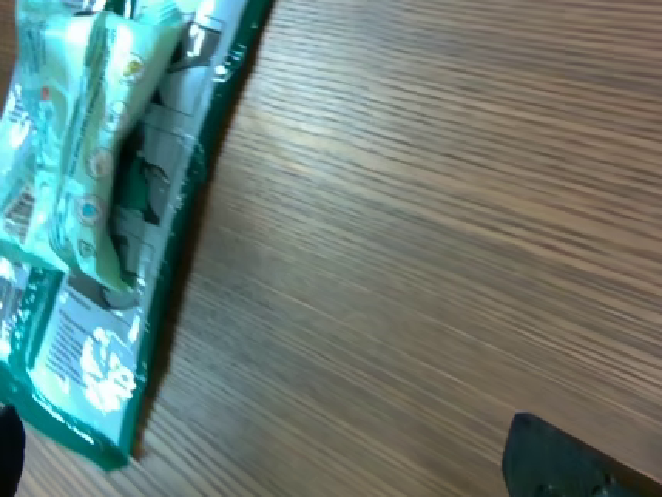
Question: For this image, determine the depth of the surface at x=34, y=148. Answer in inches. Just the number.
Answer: 8.2

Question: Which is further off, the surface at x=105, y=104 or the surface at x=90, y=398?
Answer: surface at x=90, y=398

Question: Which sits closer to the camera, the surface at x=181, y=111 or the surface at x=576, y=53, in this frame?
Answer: surface at x=576, y=53

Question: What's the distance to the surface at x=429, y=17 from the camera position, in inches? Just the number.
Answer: 6.8

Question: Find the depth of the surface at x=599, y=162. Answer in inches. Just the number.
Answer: 6.1

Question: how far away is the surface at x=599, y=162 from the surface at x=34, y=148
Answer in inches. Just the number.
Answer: 8.6

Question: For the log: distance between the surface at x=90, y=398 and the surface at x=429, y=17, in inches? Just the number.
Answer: 8.4

